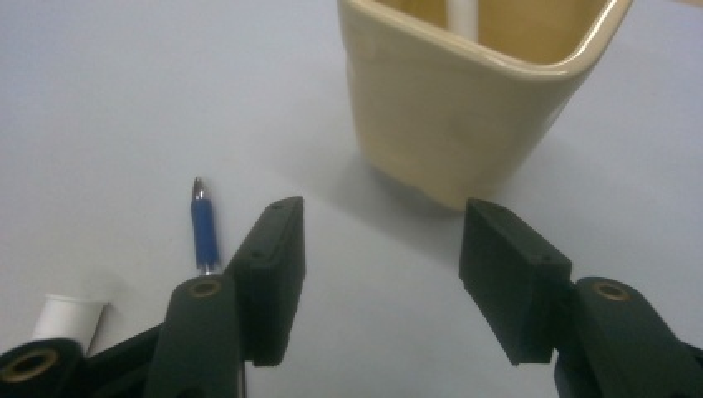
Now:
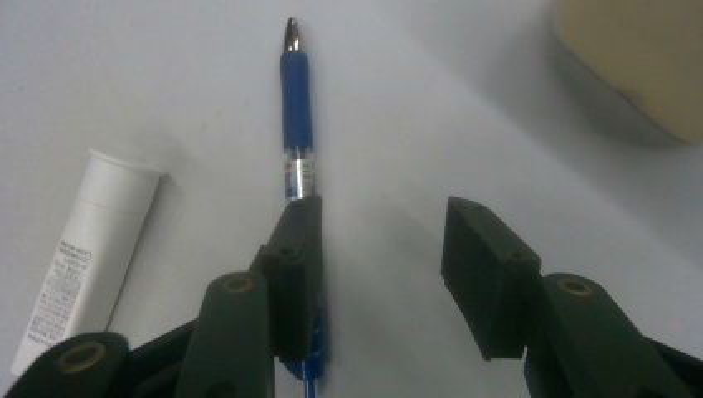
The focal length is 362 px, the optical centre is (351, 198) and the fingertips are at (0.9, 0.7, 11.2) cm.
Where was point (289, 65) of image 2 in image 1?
[197, 208]
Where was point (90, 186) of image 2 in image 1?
[45, 322]
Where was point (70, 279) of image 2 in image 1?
out of view
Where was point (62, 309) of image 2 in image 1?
out of view
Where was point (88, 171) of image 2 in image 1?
[44, 311]
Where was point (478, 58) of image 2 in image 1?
[326, 181]
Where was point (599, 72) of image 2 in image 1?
[393, 177]
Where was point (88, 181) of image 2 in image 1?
[43, 318]
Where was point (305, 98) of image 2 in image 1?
[210, 229]
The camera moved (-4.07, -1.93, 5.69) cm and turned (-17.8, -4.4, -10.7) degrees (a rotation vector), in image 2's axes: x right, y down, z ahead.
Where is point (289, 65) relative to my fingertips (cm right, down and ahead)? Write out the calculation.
Same point in image 1: (197, 208)
Lens distortion: small
Without the rotation = (197, 208) rotated by (17.8, 4.4, 10.7) degrees = (233, 67)
Shift in x = 233 - 289 = -56 px
Pixels from centre = 233 - 351 = -118 px
Depth = (focal length × move right - pixels from centre × move ahead) / shift = (362 × (-4.07) - (-118) × 5.69) / (-56) = (-1473.34 - (-671.42)) / (-56) = -801.92 / (-56) = 14.3 cm
Right of the camera = (x - centre x) × depth / focal length = (289 - 351) × 14.3 / 362 = -2.4 cm
Down from the camera = (y - centre y) × depth / focal length = (65 - 198) × 14.3 / 362 = -5.3 cm
From the fingertips = (right, down, depth) - fingertips = (-2.4, -5.3, 14.3) - (0.9, 0.7, 11.2) = (-3.3, -6.0, 3.1) cm
Would closing now pinch that exact spot? no
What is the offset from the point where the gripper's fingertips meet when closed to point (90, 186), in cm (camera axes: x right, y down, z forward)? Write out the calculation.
Same point in image 1: (45, 322)
Lens distortion: small
Without the rotation = (45, 322) rotated by (17.8, 4.4, 10.7) degrees = (92, 152)
Shift in y = 152 - 186 = -34 px
Pixels from centre = 152 - 198 = -46 px
Depth = (focal length × move down - pixels from centre × move ahead) / shift = (362 × (-1.93) - (-46) × 5.69) / (-34) = (-698.66 - (-261.74)) / (-34) = -436.92 / (-34) = 12.9 cm
Right of the camera = (x - centre x) × depth / focal length = (90 - 351) × 12.9 / 362 = -9.3 cm
Down from the camera = (y - centre y) × depth / focal length = (186 - 198) × 12.9 / 362 = -0.4 cm
From the fingertips = (right, down, depth) - fingertips = (-9.3, -0.4, 12.9) - (0.9, 0.7, 11.2) = (-10.2, -1.1, 1.7) cm
Would closing now pinch that exact spot? no
